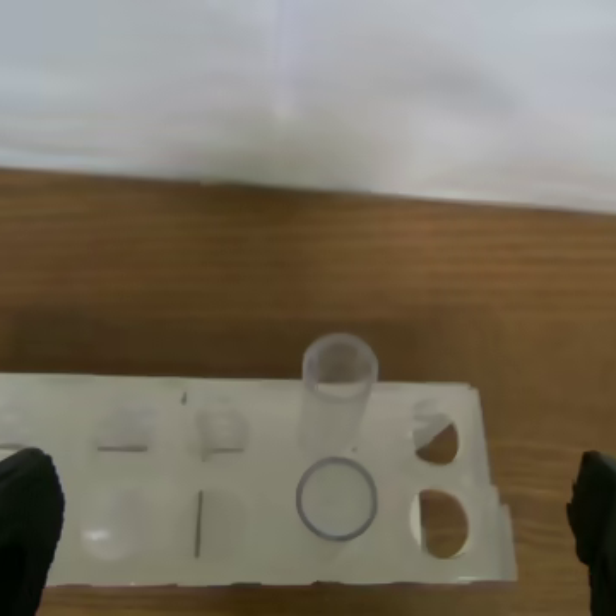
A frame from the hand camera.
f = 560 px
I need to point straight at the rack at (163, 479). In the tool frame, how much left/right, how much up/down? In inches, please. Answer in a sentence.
To line the gripper up with the rack at (163, 479) in its own frame, it should move 1.7 inches left and 1.5 inches down.
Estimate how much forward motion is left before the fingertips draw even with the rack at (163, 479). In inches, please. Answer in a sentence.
In the gripper's forward direction, the gap from the tips to the rack measures 1.5 inches.
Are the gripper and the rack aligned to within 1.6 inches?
Nope.
